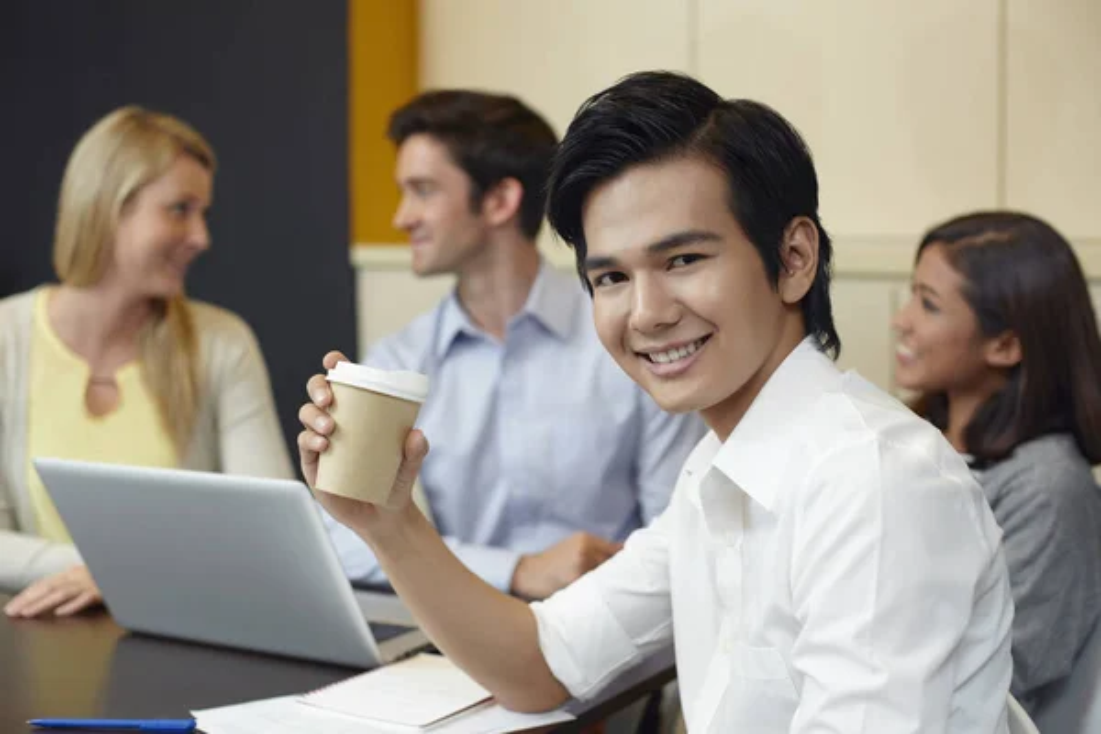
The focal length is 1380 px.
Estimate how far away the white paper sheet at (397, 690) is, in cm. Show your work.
Edge pixels: (302, 702), (491, 697)
Actual span ~ 21.0 cm
Span in pixels = sqrt((491 - 302)**2 + (702 - 697)**2) = 189 px
Depth = focal length * actual span / span in pixels = 1380 * 21.0 / 189 = 153.3 cm
